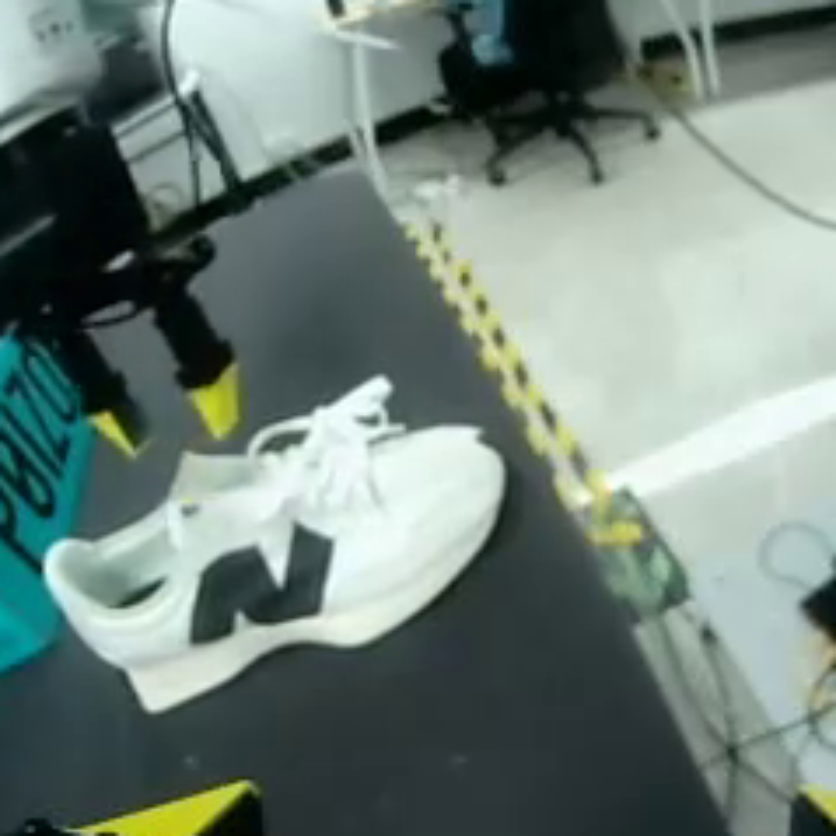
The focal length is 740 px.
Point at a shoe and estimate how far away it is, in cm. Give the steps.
Position in the image: (344, 522)
Edge pixels: (240, 463), (341, 647)
Span in pixels = √((341 - 240)² + (647 - 463)²) = 210 px
Real span ≈ 12.3 cm
Distance = focal length · real span / span in pixels = 740 · 12.3 / 210 = 43.3 cm
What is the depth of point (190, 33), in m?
2.35
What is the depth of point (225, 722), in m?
0.42
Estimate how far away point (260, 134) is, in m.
2.80
